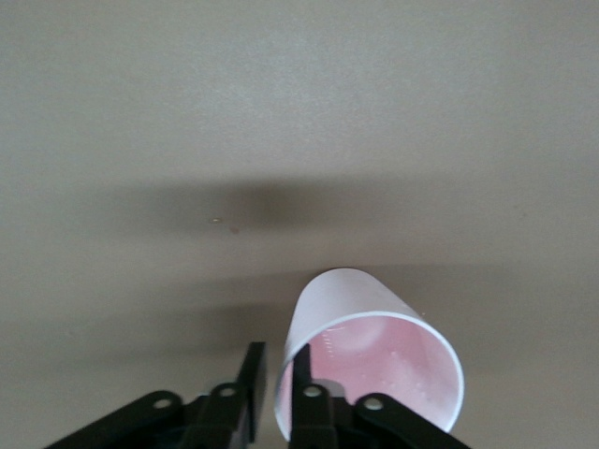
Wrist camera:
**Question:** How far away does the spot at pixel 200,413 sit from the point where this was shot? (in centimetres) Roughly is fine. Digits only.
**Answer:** 10

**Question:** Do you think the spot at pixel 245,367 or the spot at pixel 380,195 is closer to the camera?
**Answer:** spot at pixel 245,367

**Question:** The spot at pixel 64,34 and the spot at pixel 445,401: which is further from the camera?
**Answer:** spot at pixel 64,34

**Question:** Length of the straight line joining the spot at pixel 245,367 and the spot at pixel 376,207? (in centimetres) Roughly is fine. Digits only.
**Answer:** 12

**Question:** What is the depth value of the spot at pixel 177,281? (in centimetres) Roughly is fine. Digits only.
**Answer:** 21

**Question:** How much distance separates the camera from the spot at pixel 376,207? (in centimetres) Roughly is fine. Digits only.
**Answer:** 21

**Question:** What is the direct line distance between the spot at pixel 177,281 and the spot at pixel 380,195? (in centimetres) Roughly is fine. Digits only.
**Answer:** 13

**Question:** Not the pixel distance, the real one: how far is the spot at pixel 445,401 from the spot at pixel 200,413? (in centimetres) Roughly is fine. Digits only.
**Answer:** 11

